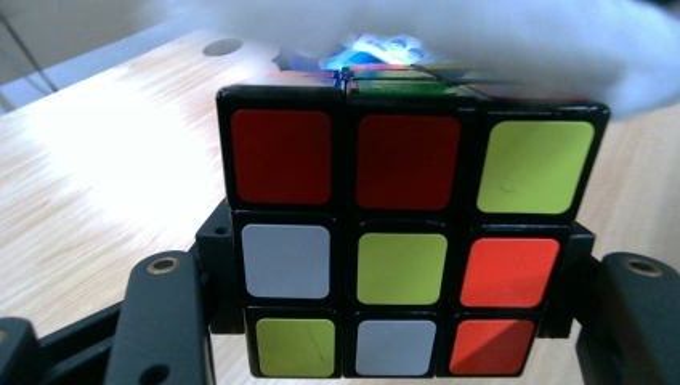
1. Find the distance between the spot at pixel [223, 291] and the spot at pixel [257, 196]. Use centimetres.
Approximately 2.6 centimetres.
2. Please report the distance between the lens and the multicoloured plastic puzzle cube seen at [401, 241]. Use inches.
The depth is 2.7 inches.
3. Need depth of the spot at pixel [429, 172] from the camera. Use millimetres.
The spot at pixel [429, 172] sits about 62 millimetres away.
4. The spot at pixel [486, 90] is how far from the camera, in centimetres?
Maybe 6.2 centimetres.
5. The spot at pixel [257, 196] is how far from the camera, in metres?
Around 0.065 metres.
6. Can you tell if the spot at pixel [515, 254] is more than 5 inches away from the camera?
No.
